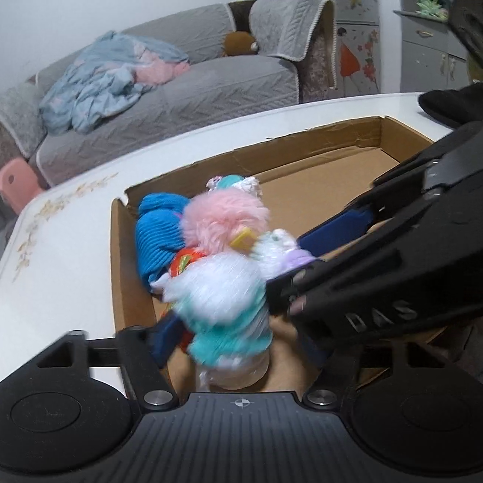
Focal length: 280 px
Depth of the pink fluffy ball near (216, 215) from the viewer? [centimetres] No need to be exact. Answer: 19 cm
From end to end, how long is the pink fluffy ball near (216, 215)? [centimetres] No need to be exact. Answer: 6 cm
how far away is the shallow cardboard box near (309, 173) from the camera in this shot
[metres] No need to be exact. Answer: 0.29 m
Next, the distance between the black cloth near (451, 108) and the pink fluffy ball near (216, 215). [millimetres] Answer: 456 mm
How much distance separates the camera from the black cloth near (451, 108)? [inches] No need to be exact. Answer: 13 in
